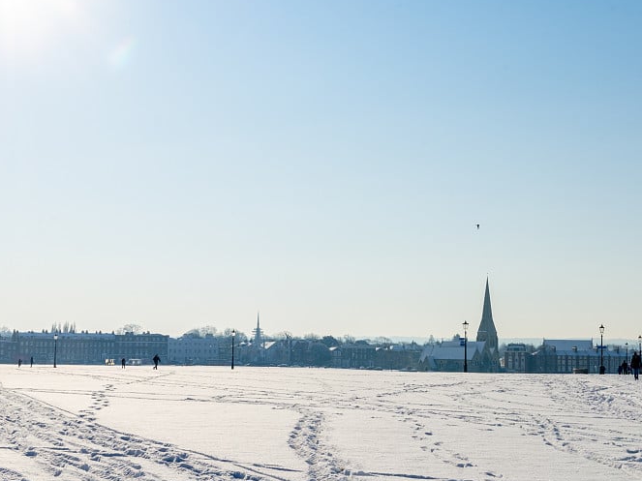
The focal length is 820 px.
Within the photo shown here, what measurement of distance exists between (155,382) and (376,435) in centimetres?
1472

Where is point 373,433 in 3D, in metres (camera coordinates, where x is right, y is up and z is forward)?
(0.75, -2.76, 11.77)

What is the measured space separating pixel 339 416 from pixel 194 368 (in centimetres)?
3059

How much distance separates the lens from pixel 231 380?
27.0 m

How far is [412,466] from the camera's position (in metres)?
8.91

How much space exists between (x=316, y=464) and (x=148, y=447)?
2189 millimetres

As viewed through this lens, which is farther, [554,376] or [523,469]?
[554,376]

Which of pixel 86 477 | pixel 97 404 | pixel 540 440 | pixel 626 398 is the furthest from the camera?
pixel 626 398

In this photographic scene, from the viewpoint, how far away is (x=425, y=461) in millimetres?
9303

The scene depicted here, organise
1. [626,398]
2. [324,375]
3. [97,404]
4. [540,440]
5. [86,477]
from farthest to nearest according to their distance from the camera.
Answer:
[324,375]
[626,398]
[97,404]
[540,440]
[86,477]

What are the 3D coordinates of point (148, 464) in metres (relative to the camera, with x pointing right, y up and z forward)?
(-1.83, -2.38, 8.77)

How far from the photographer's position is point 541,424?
13463mm

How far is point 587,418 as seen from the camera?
14.7 m

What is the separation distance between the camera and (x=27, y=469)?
8.19 meters

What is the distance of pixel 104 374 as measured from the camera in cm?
3175

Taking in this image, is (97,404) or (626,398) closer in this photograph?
(97,404)

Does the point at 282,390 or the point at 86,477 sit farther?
the point at 282,390

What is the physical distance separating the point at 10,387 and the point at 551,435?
1375 centimetres

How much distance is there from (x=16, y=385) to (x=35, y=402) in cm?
586

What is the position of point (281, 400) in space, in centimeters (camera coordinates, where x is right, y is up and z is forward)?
(-85, -344, 1770)

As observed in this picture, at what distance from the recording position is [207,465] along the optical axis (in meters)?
8.71

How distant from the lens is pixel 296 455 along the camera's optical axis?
949 cm

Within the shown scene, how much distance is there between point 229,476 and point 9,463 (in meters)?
2.33
